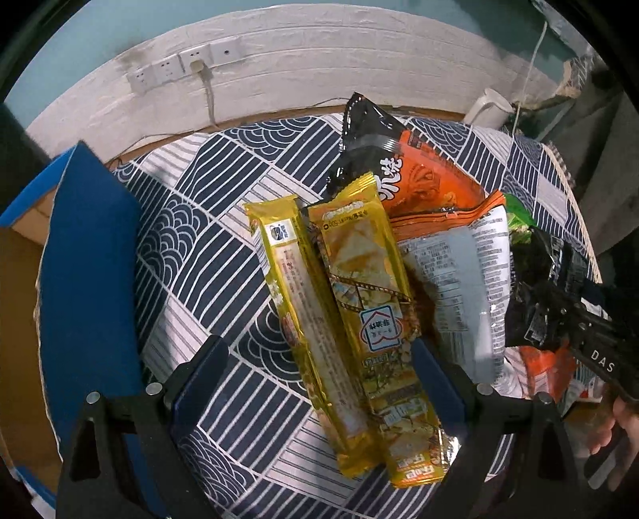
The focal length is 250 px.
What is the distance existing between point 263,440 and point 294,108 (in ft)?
2.753

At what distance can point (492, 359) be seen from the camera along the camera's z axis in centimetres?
9.9

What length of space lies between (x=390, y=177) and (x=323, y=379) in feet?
0.429

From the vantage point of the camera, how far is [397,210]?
0.477 ft

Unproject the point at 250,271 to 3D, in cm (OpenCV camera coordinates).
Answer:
(-5.1, 0.2, 18.1)

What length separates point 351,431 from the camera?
132 millimetres

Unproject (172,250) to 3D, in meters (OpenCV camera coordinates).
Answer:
(-0.125, -0.016, 0.183)

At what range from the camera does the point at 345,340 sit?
15.0cm

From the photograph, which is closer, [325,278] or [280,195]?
[325,278]

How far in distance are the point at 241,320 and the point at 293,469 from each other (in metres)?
0.123

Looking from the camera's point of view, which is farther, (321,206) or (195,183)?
(195,183)

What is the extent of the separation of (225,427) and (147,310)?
0.391 feet

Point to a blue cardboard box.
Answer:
(88, 255)

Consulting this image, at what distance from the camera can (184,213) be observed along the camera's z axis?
0.189 meters

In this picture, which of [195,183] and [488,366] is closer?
[488,366]

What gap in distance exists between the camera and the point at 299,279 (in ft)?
0.516

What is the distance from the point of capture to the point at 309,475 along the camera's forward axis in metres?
0.138

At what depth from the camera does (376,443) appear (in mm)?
130

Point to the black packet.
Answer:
[535,272]
